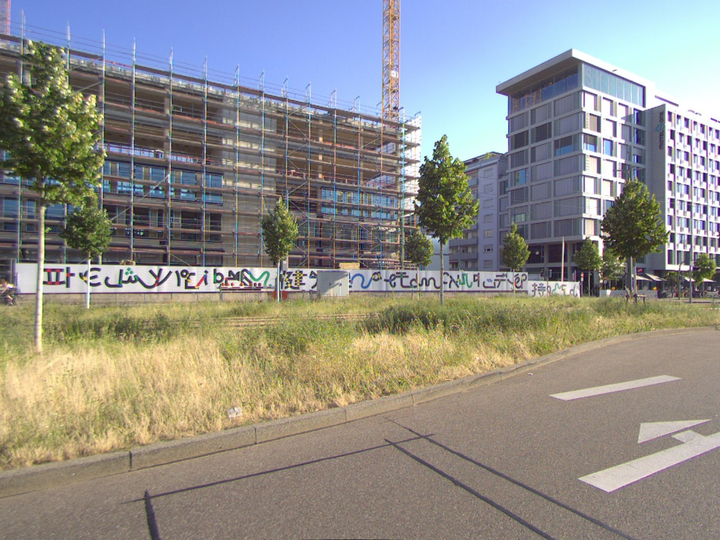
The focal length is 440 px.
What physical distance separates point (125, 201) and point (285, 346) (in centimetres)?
3890

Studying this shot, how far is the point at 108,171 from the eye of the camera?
39408 millimetres

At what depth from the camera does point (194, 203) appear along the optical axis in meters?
43.3

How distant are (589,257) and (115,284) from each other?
40942 mm

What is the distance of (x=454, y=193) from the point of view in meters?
12.9

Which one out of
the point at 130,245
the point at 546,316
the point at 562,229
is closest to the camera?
the point at 546,316

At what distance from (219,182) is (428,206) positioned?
3579 cm

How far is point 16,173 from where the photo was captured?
7996 millimetres

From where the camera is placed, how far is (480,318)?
10.9m

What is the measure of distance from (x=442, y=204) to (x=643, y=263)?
256 ft

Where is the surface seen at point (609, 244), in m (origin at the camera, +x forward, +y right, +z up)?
(18.41, 10.31, 1.03)

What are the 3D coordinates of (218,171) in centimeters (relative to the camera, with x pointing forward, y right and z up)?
(4450, -1420, 953)

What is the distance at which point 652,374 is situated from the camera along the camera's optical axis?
6.90m

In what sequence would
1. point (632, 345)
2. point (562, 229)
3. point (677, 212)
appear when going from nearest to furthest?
point (632, 345) → point (562, 229) → point (677, 212)

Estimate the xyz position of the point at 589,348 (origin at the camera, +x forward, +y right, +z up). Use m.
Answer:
(9.33, 4.81, -1.57)

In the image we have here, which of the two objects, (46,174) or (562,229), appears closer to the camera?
(46,174)

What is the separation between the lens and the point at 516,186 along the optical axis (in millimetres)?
77137

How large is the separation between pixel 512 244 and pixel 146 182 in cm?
3324

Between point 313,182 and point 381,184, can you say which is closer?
point 313,182

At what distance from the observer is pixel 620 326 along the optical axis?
12.6 metres

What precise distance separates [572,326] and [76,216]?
21567 mm

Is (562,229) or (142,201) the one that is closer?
(142,201)

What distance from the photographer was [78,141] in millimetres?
8089
